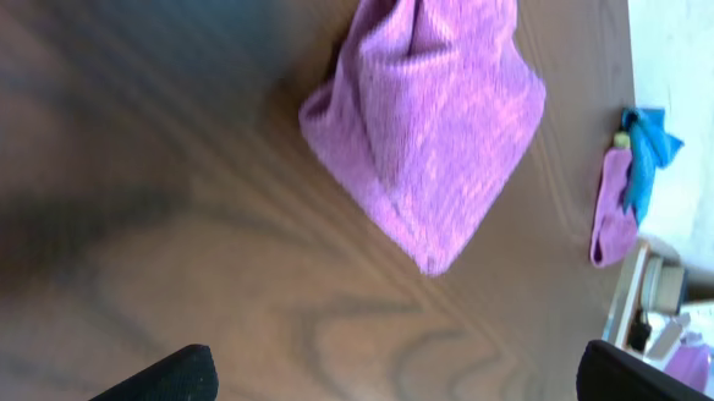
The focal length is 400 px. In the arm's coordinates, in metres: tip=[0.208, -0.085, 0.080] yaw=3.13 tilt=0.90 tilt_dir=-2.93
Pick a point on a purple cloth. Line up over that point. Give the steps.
Purple cloth: at (419, 121)
Going straight down, the gripper lands at: (198, 264)
Gap right in the image ≈ 0.077 m
Gap up in the image ≈ 0.054 m
Image right, in the arm's axes = (cos(yaw), sin(yaw)) = (cos(3.13), sin(3.13)) = (-1.000, 0.012)
Image up, in the arm's axes = (-sin(yaw), cos(yaw)) = (-0.012, -1.000)
Move = gap right × image right + gap up × image up = 0.077 × (-1.000, 0.012) + 0.054 × (-0.012, -1.000) = (-0.078, -0.053) m
New position = tip + move = (0.208, -0.085) + (-0.078, -0.053) = (0.130, -0.138) m
Distance to move = √((-0.078)² + (-0.053)²) = 0.094 m
Lined up before moving (within 0.02 m)? 0.094 ≥ 0.02, so no
